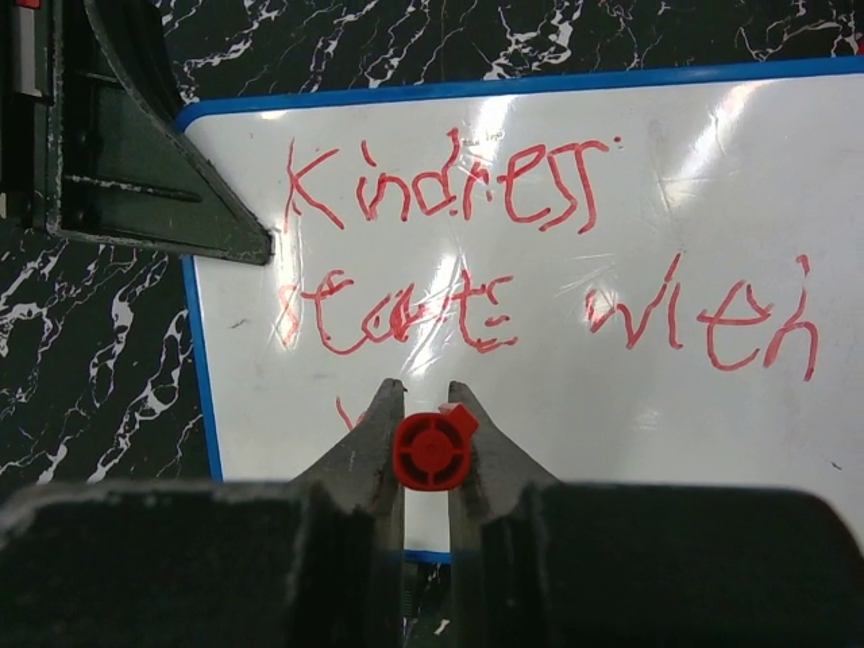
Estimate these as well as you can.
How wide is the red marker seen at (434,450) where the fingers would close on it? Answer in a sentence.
For the red marker seen at (434,450), the width is 1.3 centimetres.
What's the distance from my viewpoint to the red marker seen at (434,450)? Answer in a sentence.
The range from the camera to the red marker seen at (434,450) is 9.1 centimetres.
